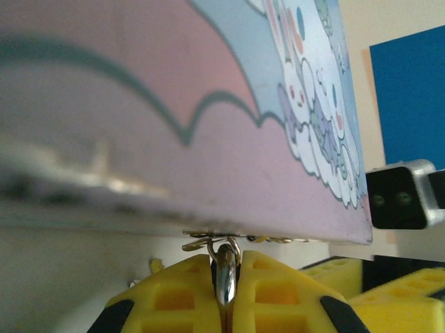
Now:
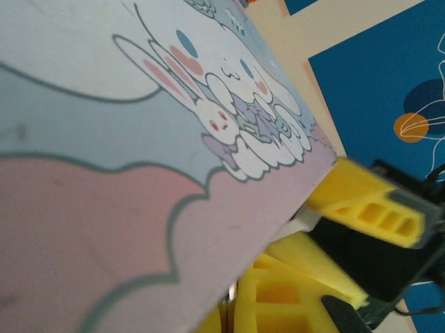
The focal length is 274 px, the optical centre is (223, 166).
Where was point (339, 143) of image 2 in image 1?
[380, 140]
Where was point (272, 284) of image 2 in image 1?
moved
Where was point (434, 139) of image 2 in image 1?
out of view
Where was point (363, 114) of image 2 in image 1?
[415, 114]
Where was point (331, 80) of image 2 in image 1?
[389, 70]
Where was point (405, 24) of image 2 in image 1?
out of view
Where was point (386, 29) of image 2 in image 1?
out of view
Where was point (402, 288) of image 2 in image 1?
out of view
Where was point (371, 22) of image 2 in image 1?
out of view
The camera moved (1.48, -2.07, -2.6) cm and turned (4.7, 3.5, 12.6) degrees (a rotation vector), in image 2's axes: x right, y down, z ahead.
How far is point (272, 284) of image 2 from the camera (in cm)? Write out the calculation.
Same point in image 1: it moved, so can't triangulate
Depth by eye ≈ 7.1 cm
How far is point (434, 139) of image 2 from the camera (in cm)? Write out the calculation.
Same point in image 1: out of view, so can't triangulate
Depth by eye ≈ 54.3 cm
